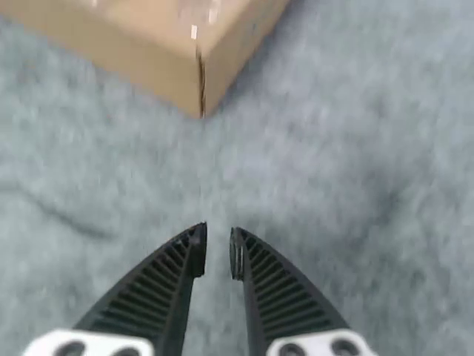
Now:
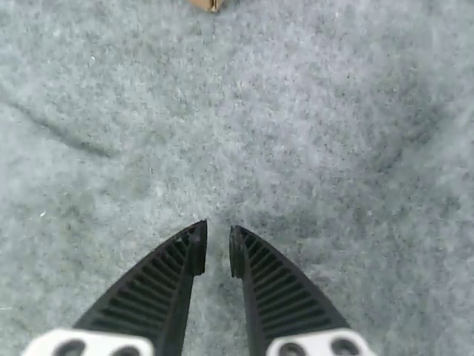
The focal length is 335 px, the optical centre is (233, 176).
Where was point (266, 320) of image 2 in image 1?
on the gripper
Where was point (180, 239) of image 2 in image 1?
on the gripper
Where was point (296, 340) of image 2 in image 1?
on the gripper
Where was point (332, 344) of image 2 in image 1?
on the gripper
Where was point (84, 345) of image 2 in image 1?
on the gripper
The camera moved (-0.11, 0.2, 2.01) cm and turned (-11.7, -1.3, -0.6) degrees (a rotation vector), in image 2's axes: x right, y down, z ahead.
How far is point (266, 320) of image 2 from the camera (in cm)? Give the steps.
Match in image 1: it moves with the camera, so can't triangulate
Depth by eye ≈ 9.0 cm
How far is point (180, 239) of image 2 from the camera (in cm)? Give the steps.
Match in image 1: it moves with the camera, so can't triangulate
Depth by eye ≈ 11.3 cm
